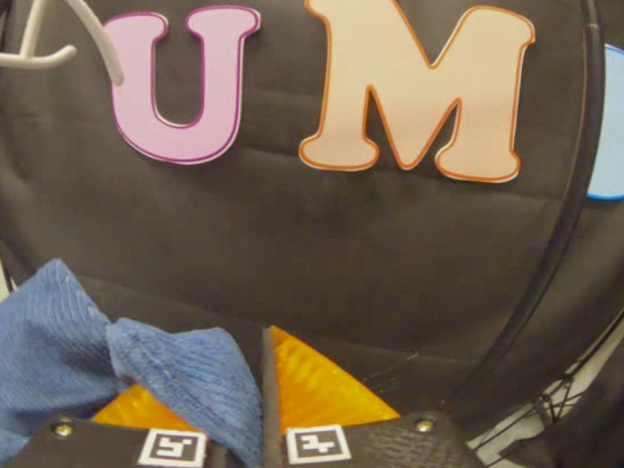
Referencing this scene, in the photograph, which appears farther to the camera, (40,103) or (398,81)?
(40,103)

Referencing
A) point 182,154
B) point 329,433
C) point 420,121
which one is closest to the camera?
point 329,433

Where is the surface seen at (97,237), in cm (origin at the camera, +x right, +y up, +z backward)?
(-41.4, -1.9, -60.9)

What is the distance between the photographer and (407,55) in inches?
17.19

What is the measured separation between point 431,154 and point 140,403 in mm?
517

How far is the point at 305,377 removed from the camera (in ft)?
0.359

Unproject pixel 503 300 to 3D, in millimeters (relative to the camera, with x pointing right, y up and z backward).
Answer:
(365, -151, -599)

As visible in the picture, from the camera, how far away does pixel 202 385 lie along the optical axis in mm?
97

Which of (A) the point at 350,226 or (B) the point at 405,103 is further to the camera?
(A) the point at 350,226

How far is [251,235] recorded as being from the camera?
0.585 m

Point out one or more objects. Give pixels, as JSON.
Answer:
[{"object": "curved dark pole", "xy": [593, 90]}]

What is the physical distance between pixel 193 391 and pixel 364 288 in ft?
1.740

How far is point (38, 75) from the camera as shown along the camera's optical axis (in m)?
0.496

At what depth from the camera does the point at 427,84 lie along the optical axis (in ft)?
1.495

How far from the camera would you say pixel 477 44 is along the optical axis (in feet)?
1.372

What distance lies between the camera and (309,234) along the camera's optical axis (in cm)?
57.6

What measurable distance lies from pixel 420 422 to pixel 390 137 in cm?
48.1

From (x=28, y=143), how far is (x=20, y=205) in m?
0.166
